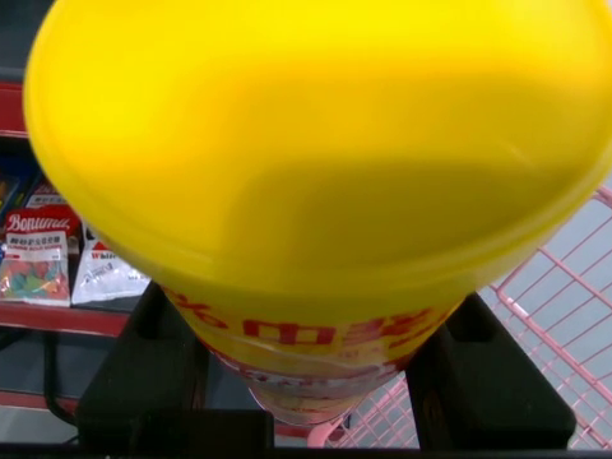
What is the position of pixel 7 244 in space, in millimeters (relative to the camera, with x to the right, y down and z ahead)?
(-486, 24, 636)

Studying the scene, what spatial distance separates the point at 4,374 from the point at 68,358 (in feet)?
0.484

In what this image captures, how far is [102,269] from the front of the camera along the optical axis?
2.085ft

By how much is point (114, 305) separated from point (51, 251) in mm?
135

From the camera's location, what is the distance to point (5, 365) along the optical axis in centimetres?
93.8

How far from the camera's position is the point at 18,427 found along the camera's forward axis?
3.060 ft

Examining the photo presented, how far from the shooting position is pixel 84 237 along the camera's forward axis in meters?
0.656

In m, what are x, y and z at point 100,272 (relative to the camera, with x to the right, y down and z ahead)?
(-0.326, 0.068, 0.635)

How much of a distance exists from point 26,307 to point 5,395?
0.483 m

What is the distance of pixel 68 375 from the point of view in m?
0.944

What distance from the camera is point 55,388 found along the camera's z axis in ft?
3.035

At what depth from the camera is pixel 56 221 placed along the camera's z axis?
0.653 meters

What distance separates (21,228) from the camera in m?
0.646

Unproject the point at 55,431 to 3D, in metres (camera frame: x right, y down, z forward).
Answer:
(-0.593, 0.479, 0.937)

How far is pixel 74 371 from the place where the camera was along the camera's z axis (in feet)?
3.112
